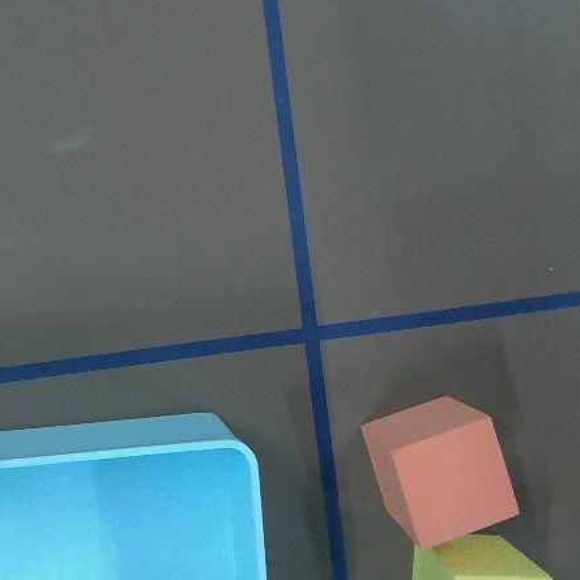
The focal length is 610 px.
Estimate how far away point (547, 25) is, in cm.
41.8
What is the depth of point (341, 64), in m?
0.409
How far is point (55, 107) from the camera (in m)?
0.397
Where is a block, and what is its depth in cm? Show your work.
Location: (435, 452)
Endpoints: (419, 405), (462, 535)
Span in pixels = √((462 - 419)² + (535 - 405)²) = 137 px
True span ≈ 8.2 cm
Distance = focal length × true span / span in pixels = 610 × 8.2 / 137 = 36.5 cm
